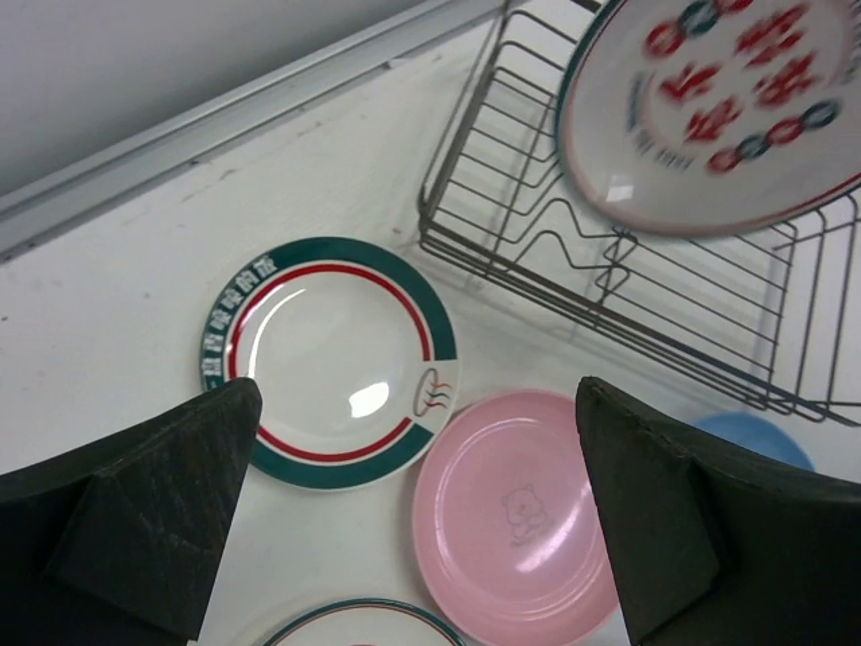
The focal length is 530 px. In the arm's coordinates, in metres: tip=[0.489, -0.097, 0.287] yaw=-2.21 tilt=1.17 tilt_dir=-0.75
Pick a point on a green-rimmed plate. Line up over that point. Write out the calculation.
Green-rimmed plate: at (342, 335)
Spot straight below the gripper: (339, 442)
Offset right in the picture ≈ -0.002 m
Offset up in the picture ≈ 0.085 m
Picture right, in the arm's axes = (cos(yaw), sin(yaw)) = (cos(-2.21), sin(-2.21)) = (-0.597, -0.803)
Picture up, in the arm's axes = (-sin(yaw), cos(yaw)) = (0.803, -0.597)
Move = offset right × picture right + offset up × picture up = -0.002 × (-0.597, -0.803) + 0.085 × (0.803, -0.597) = (0.069, -0.049) m
Target = tip + move = (0.489, -0.097) + (0.069, -0.049) = (0.558, -0.146) m
Length of the move = √(0.069² + (-0.049)²) = 0.085 m
Lined up already (within 0.02 m)? 0.085 ≥ 0.02, so no
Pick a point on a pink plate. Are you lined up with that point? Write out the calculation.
Pink plate: at (506, 528)
Spot straight below the gripper: (339, 442)
Offset right in the picture ≈ 0.137 m
Offset up in the picture ≈ -0.067 m
Picture right, in the arm's axes = (cos(yaw), sin(yaw)) = (cos(-2.21), sin(-2.21)) = (-0.597, -0.803)
Picture up, in the arm's axes = (-sin(yaw), cos(yaw)) = (0.803, -0.597)
Move = offset right × picture right + offset up × picture up = 0.137 × (-0.597, -0.803) + (-0.067) × (0.803, -0.597) = (-0.136, -0.070) m
Target = tip + move = (0.489, -0.097) + (-0.136, -0.070) = (0.353, -0.167) m
Length of the move = √((-0.136)² + (-0.070)²) = 0.153 m
Lined up (within 0.02 m)? 0.153 ≥ 0.02, so no
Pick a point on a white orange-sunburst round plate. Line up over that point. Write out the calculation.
White orange-sunburst round plate: at (709, 115)
Spot straight below the gripper: (339, 442)
Offset right in the picture ≈ 0.171 m
Offset up in the picture ≈ 0.160 m
Picture right, in the arm's axes = (cos(yaw), sin(yaw)) = (cos(-2.21), sin(-2.21)) = (-0.597, -0.803)
Picture up, in the arm's axes = (-sin(yaw), cos(yaw)) = (0.803, -0.597)
Move = offset right × picture right + offset up × picture up = 0.171 × (-0.597, -0.803) + 0.160 × (0.803, -0.597) = (0.026, -0.233) m
Target = tip + move = (0.489, -0.097) + (0.026, -0.233) = (0.515, -0.330) m
Length of the move = √(0.026² + (-0.233)²) = 0.234 m
Lined up already (within 0.02 m)? 0.234 ≥ 0.02, so no
